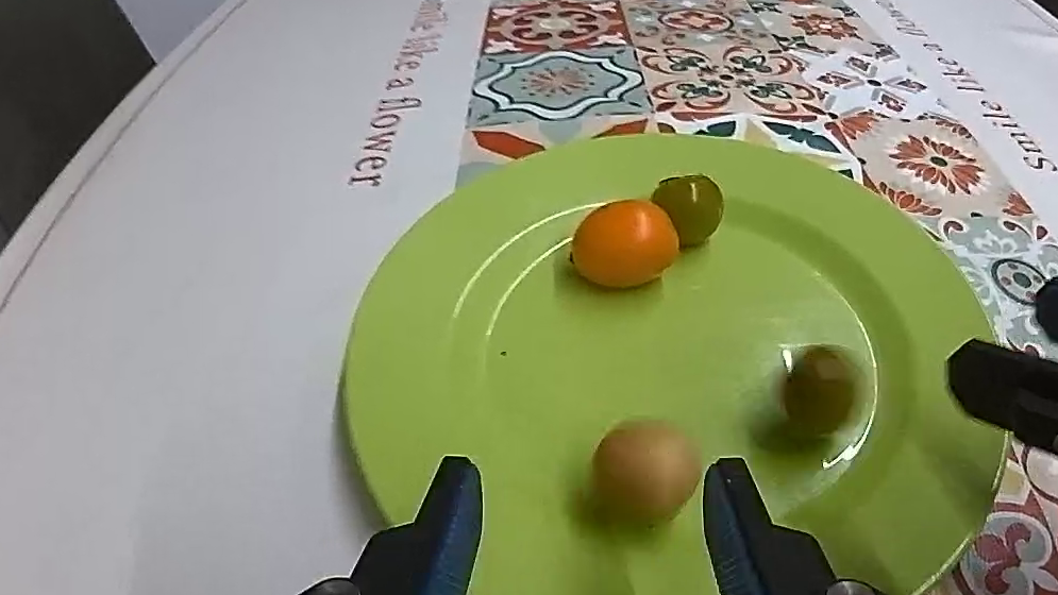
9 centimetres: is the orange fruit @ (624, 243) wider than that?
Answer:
no
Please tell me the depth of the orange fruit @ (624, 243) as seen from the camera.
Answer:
Roughly 22.2 centimetres from the viewpoint.
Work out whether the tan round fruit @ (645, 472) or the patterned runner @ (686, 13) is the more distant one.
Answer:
It's the patterned runner.
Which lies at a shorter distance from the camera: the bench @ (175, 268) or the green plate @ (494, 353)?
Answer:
The green plate is closest.
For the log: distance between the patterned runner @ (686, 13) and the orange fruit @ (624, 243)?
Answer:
They're about 29.4 centimetres apart.
